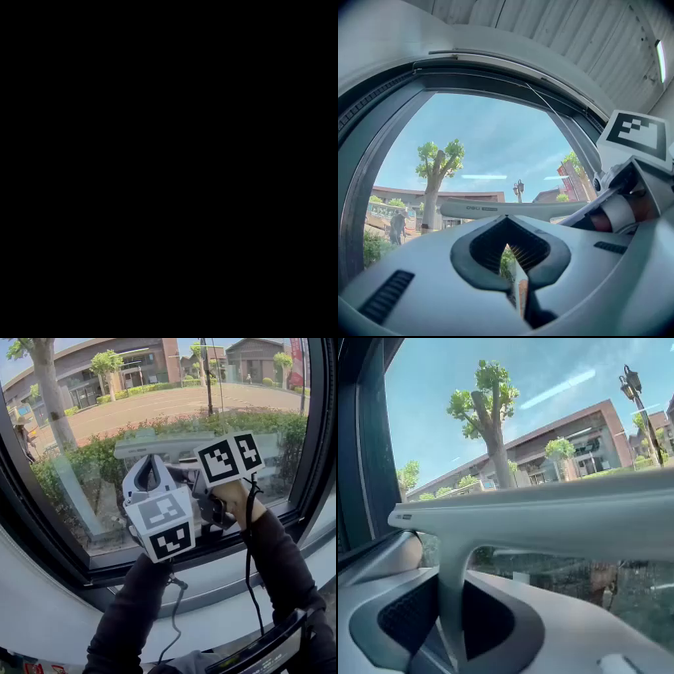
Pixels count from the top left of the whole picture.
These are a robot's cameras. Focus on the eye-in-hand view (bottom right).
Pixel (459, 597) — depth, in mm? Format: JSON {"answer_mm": 85}
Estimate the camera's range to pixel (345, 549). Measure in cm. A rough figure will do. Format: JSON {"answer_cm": 19}
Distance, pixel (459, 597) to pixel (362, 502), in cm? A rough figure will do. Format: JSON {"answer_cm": 34}
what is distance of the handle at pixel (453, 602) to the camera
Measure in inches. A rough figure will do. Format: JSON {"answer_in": 3}
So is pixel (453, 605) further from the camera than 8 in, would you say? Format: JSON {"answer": false}
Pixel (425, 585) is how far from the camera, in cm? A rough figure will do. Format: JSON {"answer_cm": 7}
